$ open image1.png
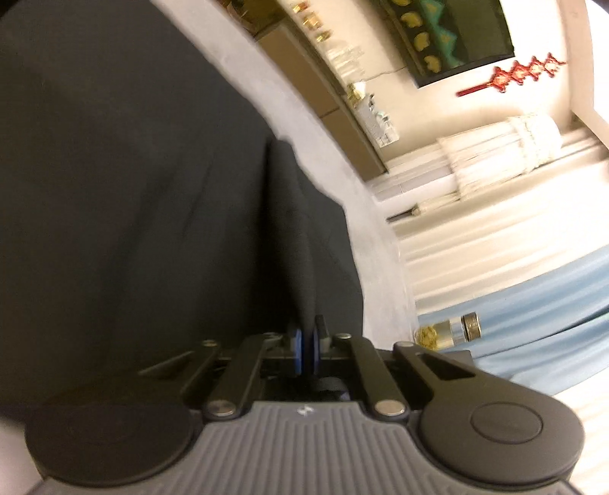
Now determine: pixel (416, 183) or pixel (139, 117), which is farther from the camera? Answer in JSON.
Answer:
{"estimate": "pixel (416, 183)"}
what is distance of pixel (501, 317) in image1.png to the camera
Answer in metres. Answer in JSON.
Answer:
{"estimate_m": 1.52}
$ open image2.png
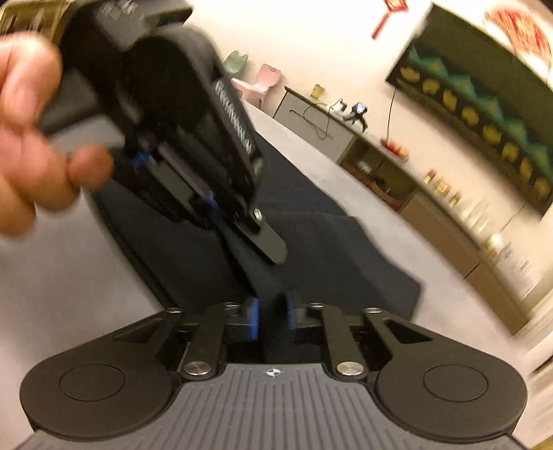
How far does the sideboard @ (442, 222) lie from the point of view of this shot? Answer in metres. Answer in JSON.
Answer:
{"estimate_m": 1.20}
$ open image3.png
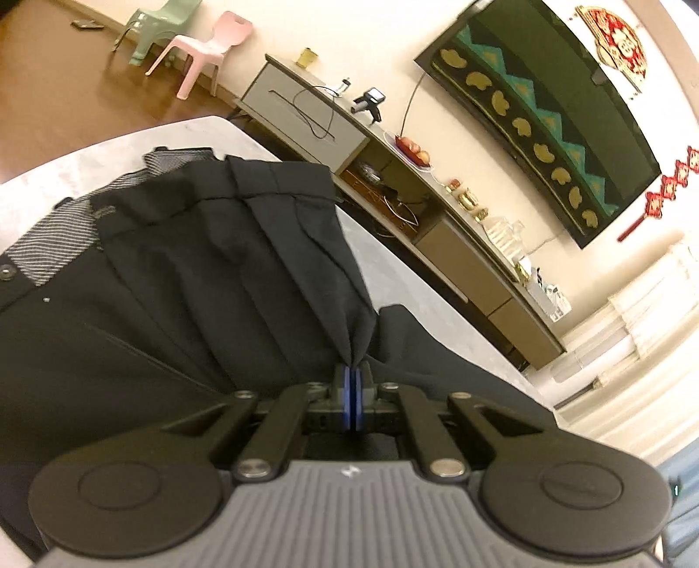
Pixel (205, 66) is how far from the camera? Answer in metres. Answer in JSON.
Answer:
{"estimate_m": 1.37}
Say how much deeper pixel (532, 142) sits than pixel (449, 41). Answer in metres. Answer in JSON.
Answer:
{"estimate_m": 0.18}
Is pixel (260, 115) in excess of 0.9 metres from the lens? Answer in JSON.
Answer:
{"estimate": true}
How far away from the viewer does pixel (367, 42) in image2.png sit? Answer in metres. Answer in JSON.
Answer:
{"estimate_m": 1.43}
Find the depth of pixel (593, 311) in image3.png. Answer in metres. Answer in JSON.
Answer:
{"estimate_m": 1.84}
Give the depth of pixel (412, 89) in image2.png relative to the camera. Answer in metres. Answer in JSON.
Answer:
{"estimate_m": 1.30}
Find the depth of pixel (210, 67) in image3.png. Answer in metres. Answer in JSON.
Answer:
{"estimate_m": 1.38}
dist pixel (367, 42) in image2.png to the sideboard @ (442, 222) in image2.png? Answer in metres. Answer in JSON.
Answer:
{"estimate_m": 1.37}
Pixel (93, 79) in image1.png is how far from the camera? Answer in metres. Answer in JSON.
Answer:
{"estimate_m": 0.10}
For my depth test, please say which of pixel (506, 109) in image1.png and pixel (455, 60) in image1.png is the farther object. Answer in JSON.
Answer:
{"estimate": "pixel (506, 109) in image1.png"}
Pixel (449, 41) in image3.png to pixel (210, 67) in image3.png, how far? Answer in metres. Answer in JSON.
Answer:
{"estimate_m": 1.28}
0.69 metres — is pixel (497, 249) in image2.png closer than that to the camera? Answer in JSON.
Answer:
{"estimate": false}
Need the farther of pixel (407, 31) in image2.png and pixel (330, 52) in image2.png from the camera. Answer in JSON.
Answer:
{"estimate": "pixel (330, 52) in image2.png"}
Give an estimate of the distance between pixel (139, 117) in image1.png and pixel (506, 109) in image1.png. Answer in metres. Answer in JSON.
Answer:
{"estimate_m": 2.38}
